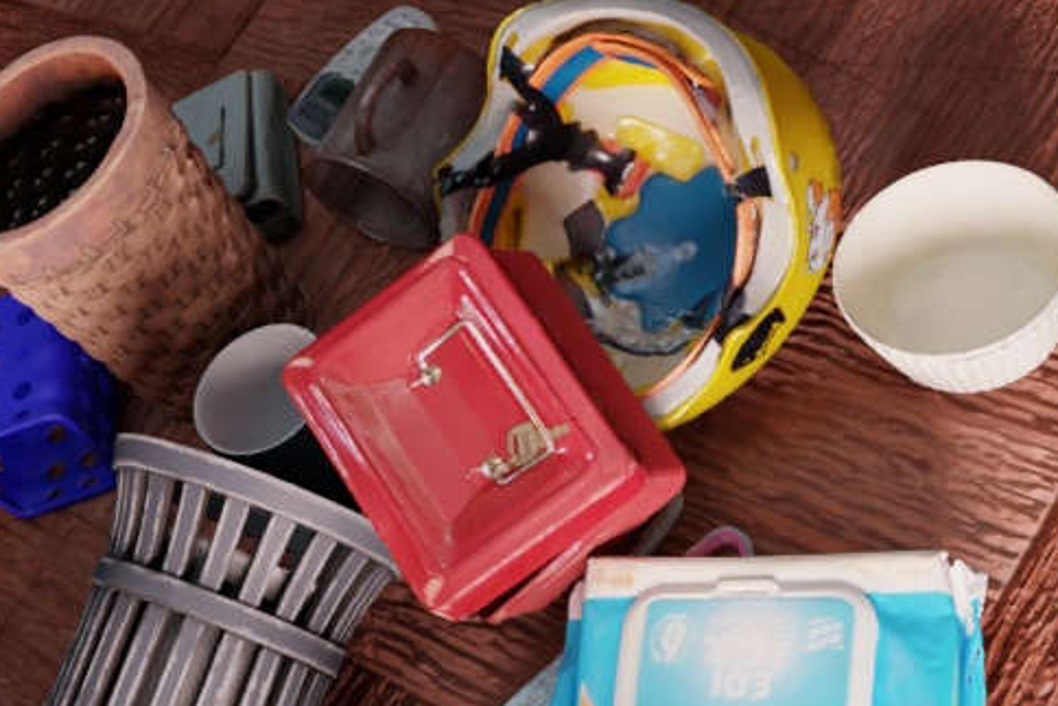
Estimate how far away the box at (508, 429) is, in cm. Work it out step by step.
Edge pixels: (378, 292), (577, 580)
Real span across the line of sight ≈ 17.3 cm
Span in the image = √((577 - 378)² + (580 - 292)²) = 350 px
Focal length ≈ 2010 px
Depth = focal length · real span / span in the image = 2010 · 17.3 / 350 = 99.4 cm
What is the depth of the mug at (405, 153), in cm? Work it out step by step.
Edge pixels: (438, 30), (371, 240)
Real span across the line of sight ≈ 13.2 cm
Span in the image = √((438 - 371)² + (240 - 30)²) = 220 px
Depth = focal length · real span / span in the image = 2010 · 13.2 / 220 = 120.6 cm
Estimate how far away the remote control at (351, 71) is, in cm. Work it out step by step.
Edge pixels: (292, 133), (420, 9)
Real span across the line of sight ≈ 11.5 cm
Span in the image = √((420 - 292)² + (133 - 9)²) = 178 px
Depth = focal length · real span / span in the image = 2010 · 11.5 / 178 = 129.9 cm
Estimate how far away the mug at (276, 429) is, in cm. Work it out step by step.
Edge pixels: (296, 324), (296, 485)
Real span across the line of sight ≈ 9.1 cm
Span in the image = 485 - 324 = 161 px
Depth = focal length · real span / span in the image = 2010 · 9.1 / 161 = 113.6 cm
